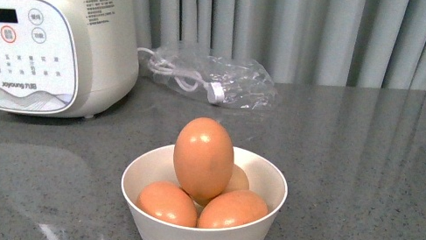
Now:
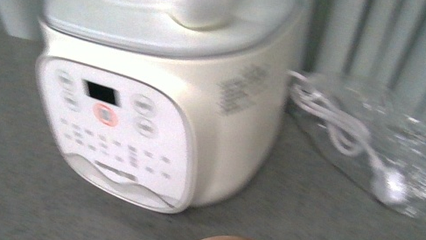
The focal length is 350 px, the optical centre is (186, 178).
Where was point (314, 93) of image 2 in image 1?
[161, 60]
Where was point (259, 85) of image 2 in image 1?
[110, 11]
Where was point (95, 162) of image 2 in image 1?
[2, 84]
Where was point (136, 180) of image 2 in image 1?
[36, 88]
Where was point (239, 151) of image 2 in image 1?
[107, 58]
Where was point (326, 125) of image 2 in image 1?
[173, 78]
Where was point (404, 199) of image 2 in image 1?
[223, 94]
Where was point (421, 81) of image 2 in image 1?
[225, 42]
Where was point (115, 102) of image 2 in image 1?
[15, 20]
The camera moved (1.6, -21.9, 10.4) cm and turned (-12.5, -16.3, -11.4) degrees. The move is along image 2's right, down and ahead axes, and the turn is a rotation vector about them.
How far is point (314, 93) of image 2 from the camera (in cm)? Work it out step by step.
Same point in image 1: (161, 60)
Lens distortion: small
With the camera's turn undone = (161, 60) rotated by (12.5, 16.3, 11.4) degrees = (300, -31)
Shift in y = -31 − 93 = -124 px
Pixels from centre = -31 − 178 = -209 px
Depth = (focal length × move down − pixels from centre × move ahead) ÷ shift = (350 × (-21.9) − (-209) × 10.4) ÷ (-124) = (-7665 − (-2173.6)) ÷ (-124) = -5491.4 ÷ (-124) = 44.3 cm
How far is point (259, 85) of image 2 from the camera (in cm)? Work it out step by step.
Same point in image 1: (110, 11)
Lens distortion: small
With the camera's turn undone = (110, 11) rotated by (12.5, 16.3, 11.4) degrees = (254, -97)
Shift in y = -97 − 85 = -182 px
Pixels from centre = -97 − 178 = -275 px
Depth = (focal length × move down − pixels from centre × move ahead) ÷ shift = (350 × (-21.9) − (-275) × 10.4) ÷ (-182) = (-7665 − (-2860)) ÷ (-182) = -4805 ÷ (-182) = 26.4 cm
